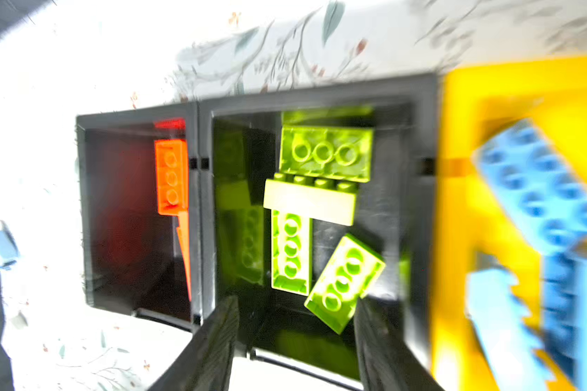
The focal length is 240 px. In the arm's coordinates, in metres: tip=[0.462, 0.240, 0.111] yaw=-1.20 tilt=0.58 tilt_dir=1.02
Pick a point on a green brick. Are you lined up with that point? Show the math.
Green brick: pixel (354, 267)
Where the gripper would land: (342, 250)
Gap right in the picture ≈ 0.008 m
Gap up in the picture ≈ -0.012 m
Picture right, in the arm's axes = (cos(yaw), sin(yaw)) = (cos(-1.20), sin(-1.20)) = (0.362, -0.932)
Picture up, in the arm's axes = (-sin(yaw), cos(yaw)) = (0.932, 0.362)
Move = gap right × picture right + gap up × picture up = 0.008 × (0.362, -0.932) + (-0.012) × (0.932, 0.362) = (-0.008, -0.012) m
New position = tip + move = (0.462, 0.240) + (-0.008, -0.012) = (0.454, 0.228) m
Length of the move = √((-0.008)² + (-0.012)²) = 0.014 m
Lined up (within 0.02 m)? 0.014 < 0.02, so yes
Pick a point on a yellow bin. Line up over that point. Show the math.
Yellow bin: pixel (559, 85)
Where the gripper would land: (342, 250)
Gap right in the picture ≈ 0.086 m
Gap up in the picture ≈ 0.079 m
Picture right, in the arm's axes = (cos(yaw), sin(yaw)) = (cos(-1.20), sin(-1.20)) = (0.362, -0.932)
Picture up, in the arm's axes = (-sin(yaw), cos(yaw)) = (0.932, 0.362)
Move = gap right × picture right + gap up × picture up = 0.086 × (0.362, -0.932) + 0.079 × (0.932, 0.362) = (0.105, -0.052) m
New position = tip + move = (0.462, 0.240) + (0.105, -0.052) = (0.567, 0.188) m
Length of the move = √(0.105² + (-0.052)²) = 0.117 m
Lined up already (within 0.02 m)? 0.117 ≥ 0.02, so no
